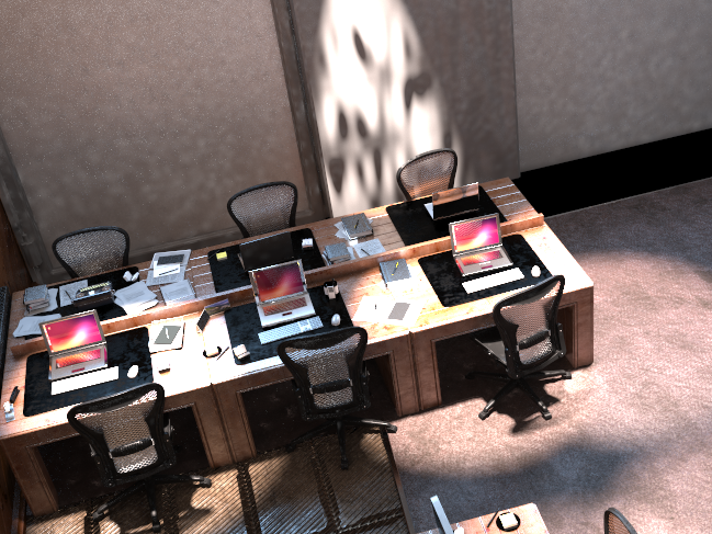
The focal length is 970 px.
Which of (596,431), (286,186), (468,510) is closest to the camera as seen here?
(468,510)

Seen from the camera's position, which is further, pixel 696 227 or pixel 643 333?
pixel 696 227

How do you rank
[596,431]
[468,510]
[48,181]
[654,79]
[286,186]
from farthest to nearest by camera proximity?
[654,79] > [48,181] > [286,186] > [596,431] > [468,510]

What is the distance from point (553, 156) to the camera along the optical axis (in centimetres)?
980

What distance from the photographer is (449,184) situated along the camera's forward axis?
8.28m

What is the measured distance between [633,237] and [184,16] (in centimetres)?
432

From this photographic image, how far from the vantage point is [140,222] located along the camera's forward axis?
9154 mm

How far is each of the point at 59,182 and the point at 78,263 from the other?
123 cm

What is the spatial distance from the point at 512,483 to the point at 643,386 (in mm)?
1316

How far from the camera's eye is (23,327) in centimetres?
732

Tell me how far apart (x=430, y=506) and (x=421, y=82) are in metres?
4.00

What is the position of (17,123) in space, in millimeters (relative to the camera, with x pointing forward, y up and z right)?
(8417, 1212, -2851)

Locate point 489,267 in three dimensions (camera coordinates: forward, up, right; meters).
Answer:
(7.13, 0.00, 0.99)

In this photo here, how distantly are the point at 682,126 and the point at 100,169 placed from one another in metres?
5.83

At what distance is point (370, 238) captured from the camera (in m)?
7.73

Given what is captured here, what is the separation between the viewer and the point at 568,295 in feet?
22.4

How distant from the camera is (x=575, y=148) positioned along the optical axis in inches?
386

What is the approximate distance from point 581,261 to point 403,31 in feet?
8.28

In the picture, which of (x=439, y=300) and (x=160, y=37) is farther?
(x=160, y=37)

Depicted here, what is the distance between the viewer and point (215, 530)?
6.42m

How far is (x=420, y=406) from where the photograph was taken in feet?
23.2

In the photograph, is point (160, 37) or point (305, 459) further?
point (160, 37)

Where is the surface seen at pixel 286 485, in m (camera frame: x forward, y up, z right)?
(6.66, -1.48, -0.47)
